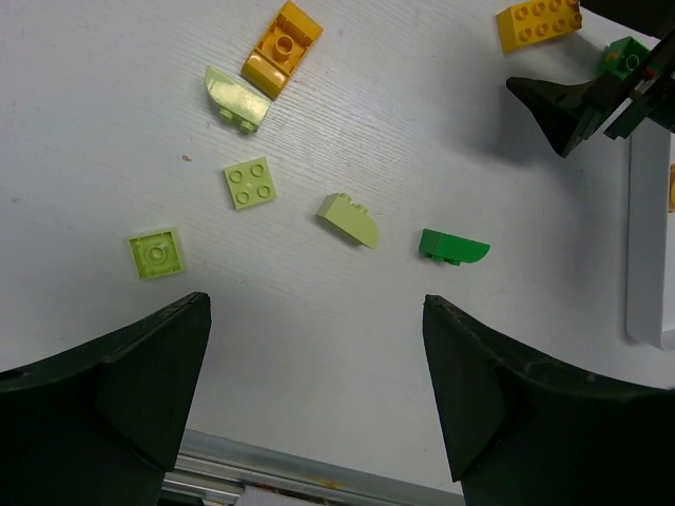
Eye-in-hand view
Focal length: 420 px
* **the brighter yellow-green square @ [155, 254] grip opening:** 1.4in.
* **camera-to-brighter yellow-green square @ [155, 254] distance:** 11.8in.
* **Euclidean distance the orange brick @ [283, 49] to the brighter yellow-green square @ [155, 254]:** 6.9in.
